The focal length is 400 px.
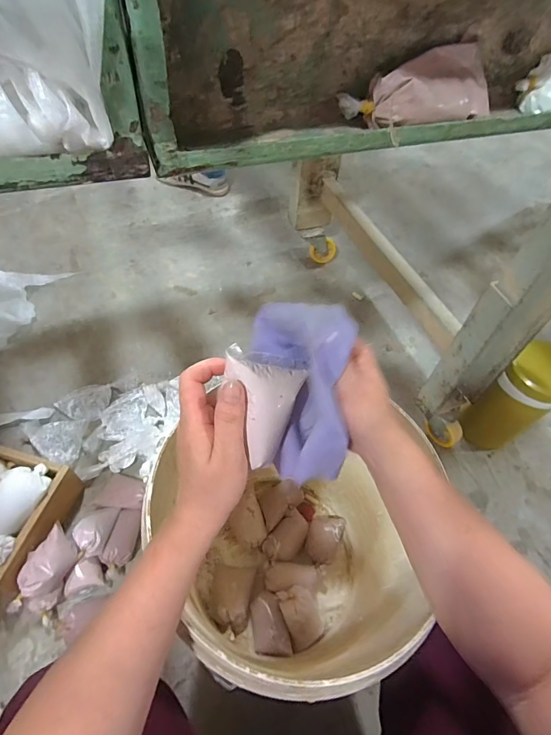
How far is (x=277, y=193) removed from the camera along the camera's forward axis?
1.296 m

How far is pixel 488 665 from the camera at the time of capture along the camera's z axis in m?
0.291

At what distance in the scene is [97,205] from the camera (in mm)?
1237

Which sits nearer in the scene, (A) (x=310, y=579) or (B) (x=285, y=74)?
(B) (x=285, y=74)

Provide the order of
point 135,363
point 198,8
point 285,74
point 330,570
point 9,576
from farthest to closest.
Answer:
point 135,363 > point 330,570 > point 9,576 > point 285,74 > point 198,8

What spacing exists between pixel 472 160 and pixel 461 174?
4.18 inches

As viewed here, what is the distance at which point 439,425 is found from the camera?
2.594 feet

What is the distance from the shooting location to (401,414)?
0.447 meters

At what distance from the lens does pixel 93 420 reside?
0.788 metres

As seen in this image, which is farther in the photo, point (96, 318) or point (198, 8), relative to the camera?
point (96, 318)

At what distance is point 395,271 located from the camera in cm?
80.4

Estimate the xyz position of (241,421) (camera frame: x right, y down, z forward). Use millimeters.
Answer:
(-25, 40, 295)

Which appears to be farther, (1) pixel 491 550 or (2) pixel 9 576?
(2) pixel 9 576

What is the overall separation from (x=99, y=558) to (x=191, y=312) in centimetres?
57.2

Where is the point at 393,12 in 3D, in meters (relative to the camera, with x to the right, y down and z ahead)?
(0.071, -0.213, 0.233)

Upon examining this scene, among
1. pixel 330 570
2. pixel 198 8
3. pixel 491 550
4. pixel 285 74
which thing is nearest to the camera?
pixel 198 8

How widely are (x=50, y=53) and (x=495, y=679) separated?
0.452 meters

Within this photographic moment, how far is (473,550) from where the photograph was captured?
0.297 meters

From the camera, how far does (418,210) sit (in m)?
1.340

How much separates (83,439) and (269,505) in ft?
1.249

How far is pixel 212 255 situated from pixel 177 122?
0.913m

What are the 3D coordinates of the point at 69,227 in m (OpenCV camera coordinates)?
(-0.597, -0.407, 1.146)

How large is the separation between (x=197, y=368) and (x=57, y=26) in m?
0.206
